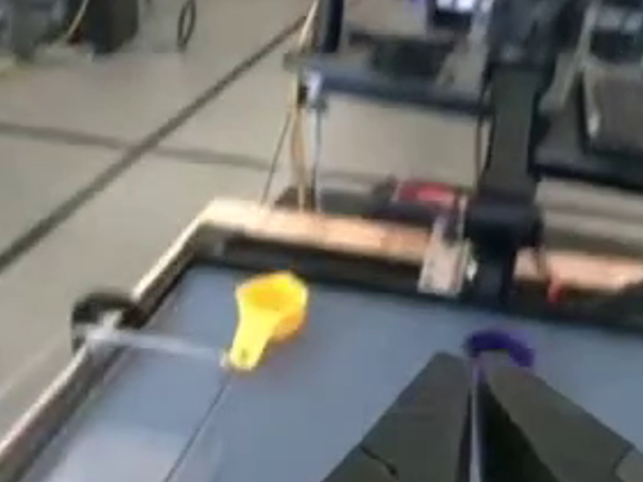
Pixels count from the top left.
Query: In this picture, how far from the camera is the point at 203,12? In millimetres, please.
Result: The point at 203,12 sits about 5845 mm away.
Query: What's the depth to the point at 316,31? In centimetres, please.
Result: It's about 137.9 cm away.
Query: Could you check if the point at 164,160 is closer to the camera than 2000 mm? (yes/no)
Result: no
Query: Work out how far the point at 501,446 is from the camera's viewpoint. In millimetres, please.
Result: It's 85 mm away.
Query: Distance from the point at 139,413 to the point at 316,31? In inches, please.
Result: Somewhere around 34.1 in.
